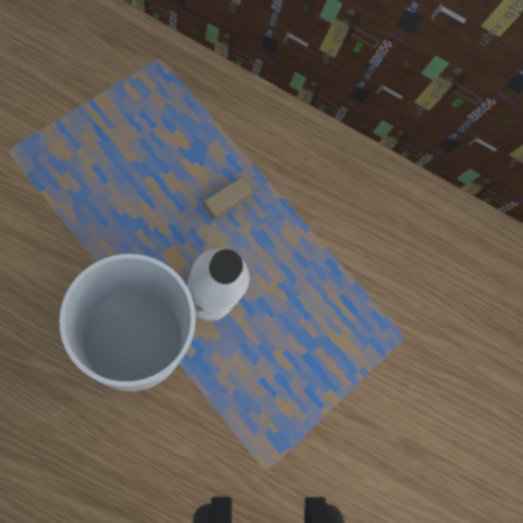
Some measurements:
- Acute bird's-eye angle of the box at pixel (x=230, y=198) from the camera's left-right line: 38 deg
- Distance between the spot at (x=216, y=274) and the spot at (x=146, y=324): 151 mm
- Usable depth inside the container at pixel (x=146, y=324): 134 mm
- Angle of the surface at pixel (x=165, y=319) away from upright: 90 deg
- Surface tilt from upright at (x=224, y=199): 89 deg
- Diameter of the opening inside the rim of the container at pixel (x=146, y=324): 107 mm
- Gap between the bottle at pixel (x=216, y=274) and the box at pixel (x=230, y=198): 64 mm
